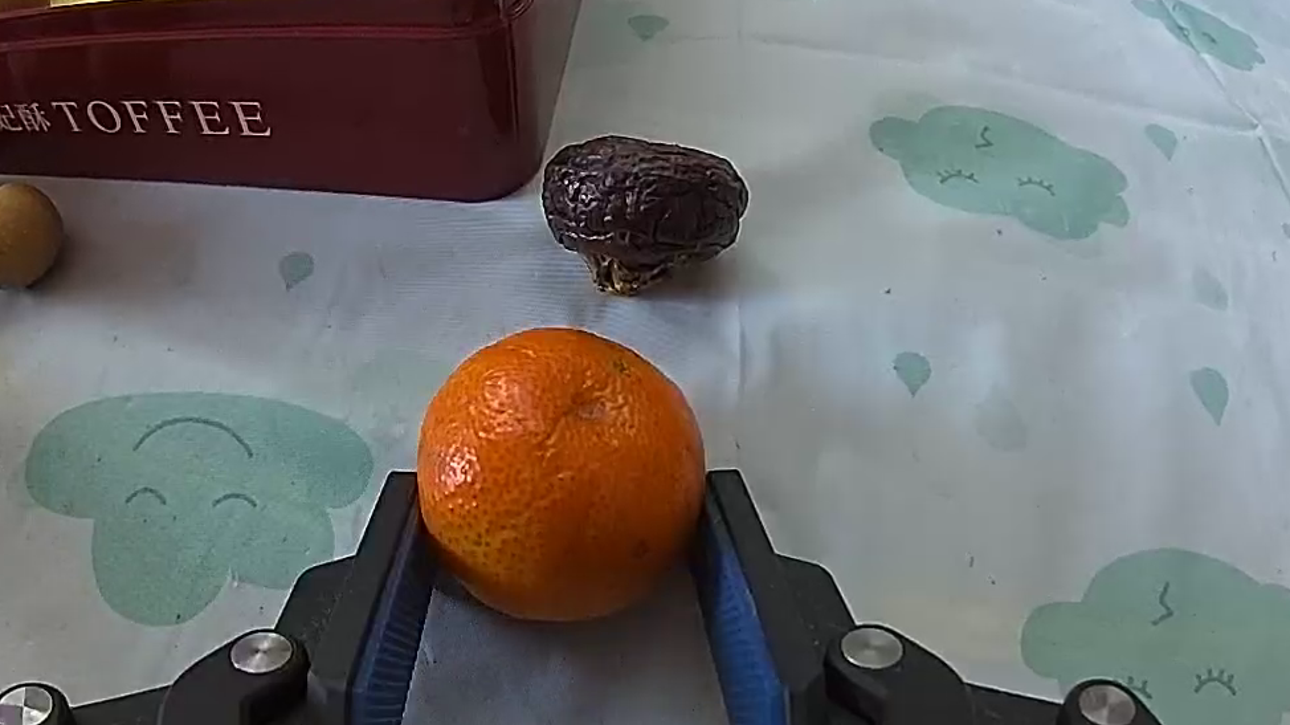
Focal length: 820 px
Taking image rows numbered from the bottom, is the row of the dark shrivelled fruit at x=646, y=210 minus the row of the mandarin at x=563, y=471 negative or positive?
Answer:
positive
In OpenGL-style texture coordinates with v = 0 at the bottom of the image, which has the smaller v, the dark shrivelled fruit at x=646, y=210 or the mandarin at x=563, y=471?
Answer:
the mandarin
